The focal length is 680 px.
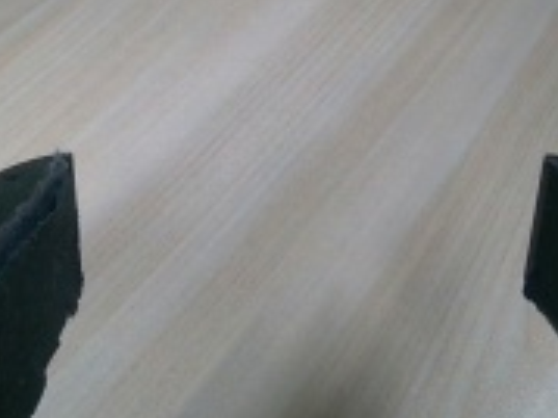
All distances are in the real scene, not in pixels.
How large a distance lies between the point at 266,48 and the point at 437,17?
52 millimetres

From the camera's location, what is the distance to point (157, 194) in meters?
0.162

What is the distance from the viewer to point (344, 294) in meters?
0.152

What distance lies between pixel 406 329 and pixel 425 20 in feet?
0.309

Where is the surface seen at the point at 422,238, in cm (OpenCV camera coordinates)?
(3.3, 0.7, 16.0)

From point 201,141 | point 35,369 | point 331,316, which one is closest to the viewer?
point 35,369

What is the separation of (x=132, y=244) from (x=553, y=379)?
0.311ft

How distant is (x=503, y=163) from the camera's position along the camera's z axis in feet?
0.565

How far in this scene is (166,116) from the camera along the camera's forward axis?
0.173 metres

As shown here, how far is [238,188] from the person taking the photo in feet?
0.538

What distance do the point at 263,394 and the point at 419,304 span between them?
4.0 centimetres

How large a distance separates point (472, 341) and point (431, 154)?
0.158 ft

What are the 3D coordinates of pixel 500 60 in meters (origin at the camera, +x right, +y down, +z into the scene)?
(0.062, -0.042, 0.189)

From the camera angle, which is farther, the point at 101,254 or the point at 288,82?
the point at 288,82

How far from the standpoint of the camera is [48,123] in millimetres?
170

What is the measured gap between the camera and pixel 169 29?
188mm

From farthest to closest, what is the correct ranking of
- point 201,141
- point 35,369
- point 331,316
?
1. point 201,141
2. point 331,316
3. point 35,369

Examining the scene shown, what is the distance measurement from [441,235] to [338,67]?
0.055 metres

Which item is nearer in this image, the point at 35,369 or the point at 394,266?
the point at 35,369

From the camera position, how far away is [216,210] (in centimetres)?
16.1

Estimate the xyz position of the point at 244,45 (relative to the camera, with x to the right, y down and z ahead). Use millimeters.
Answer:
(-10, -46, 187)

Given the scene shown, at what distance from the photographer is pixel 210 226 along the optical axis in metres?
0.158
